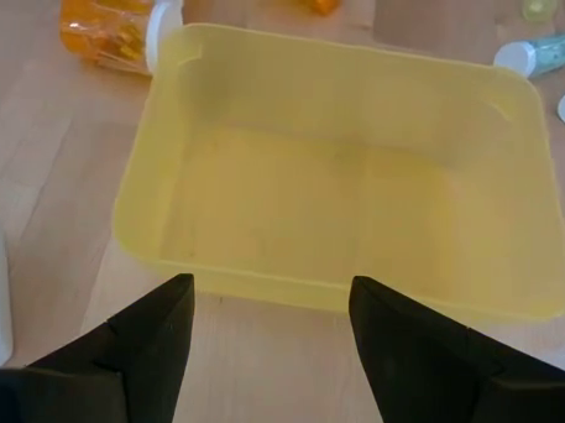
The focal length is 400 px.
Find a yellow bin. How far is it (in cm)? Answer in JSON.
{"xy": [345, 186], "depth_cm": 24.7}
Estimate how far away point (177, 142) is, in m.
0.24
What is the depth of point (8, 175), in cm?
23.9
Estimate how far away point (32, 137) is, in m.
0.25
